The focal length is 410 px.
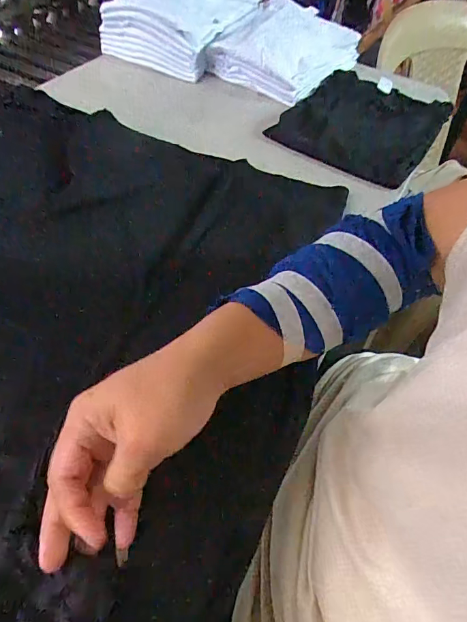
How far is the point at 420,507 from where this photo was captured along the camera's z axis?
0.29m

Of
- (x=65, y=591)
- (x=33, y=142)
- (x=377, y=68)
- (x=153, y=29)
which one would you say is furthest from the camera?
(x=377, y=68)

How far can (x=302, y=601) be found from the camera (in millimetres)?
347

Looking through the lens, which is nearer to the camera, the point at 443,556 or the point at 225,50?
the point at 443,556

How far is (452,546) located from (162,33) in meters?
0.79

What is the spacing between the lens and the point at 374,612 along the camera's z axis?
290 millimetres

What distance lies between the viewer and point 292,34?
72.9 centimetres

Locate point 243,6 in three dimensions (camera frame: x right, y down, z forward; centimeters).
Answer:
(1.7, -54.5, 71.9)

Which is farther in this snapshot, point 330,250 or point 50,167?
point 50,167

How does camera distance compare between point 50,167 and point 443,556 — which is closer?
point 443,556

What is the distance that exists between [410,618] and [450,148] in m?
1.30

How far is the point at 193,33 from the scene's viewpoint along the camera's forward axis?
0.68 meters

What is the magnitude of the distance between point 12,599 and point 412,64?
3.901ft

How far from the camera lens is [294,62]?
27.22 inches

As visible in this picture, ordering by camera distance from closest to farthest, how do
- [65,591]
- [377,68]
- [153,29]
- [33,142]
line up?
[65,591]
[33,142]
[153,29]
[377,68]

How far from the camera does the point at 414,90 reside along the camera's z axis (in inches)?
28.95

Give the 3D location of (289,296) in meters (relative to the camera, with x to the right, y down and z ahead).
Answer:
(0.041, -0.011, 0.309)

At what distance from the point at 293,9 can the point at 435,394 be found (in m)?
0.80

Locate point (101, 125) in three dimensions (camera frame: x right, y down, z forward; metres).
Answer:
(-0.178, -0.253, 0.549)

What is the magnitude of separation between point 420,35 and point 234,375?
1052 millimetres

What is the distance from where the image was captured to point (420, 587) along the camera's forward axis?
273 millimetres

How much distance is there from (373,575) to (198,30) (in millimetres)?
781

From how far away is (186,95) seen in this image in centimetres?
71.9
